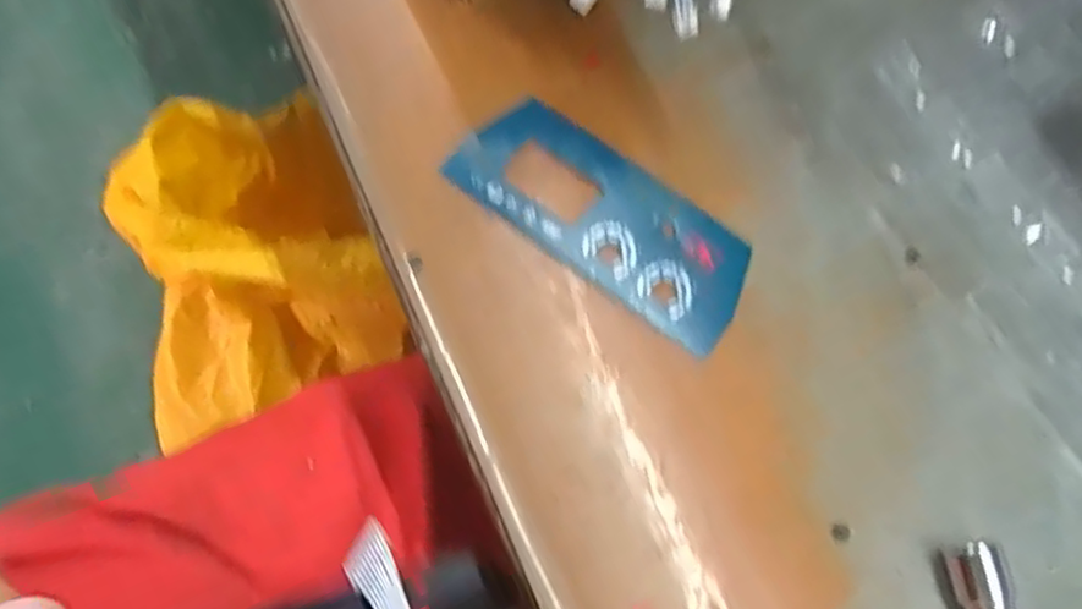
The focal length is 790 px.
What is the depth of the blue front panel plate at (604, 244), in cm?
35.4
